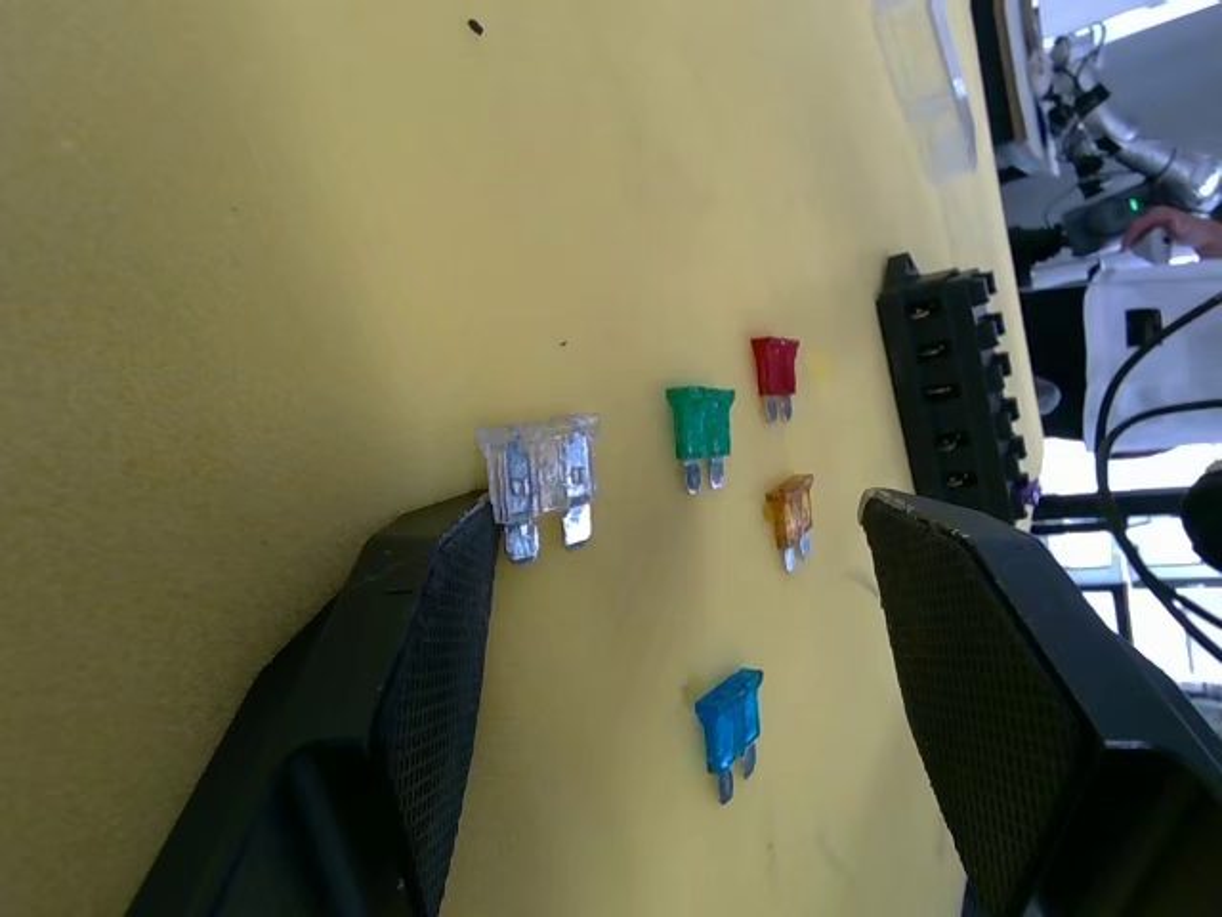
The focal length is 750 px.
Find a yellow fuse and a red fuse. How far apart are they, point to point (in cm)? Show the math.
Yellow fuse: pixel (791, 497), depth: about 16.5 cm
Red fuse: pixel (774, 352), depth: about 17.0 cm
Difference across the image: about 3.3 cm
Depth difference = 17.0 - 16.5 = 0.5 cm
Distance = sqrt(difference across the image^2 + depth difference^2) = sqrt(3.3^2 + 0.5^2) = 3.3 cm
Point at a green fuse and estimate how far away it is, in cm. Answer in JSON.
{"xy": [701, 409], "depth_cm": 13.6}
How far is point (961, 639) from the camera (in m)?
0.072
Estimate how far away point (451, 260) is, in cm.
9.5
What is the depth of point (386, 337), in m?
0.086
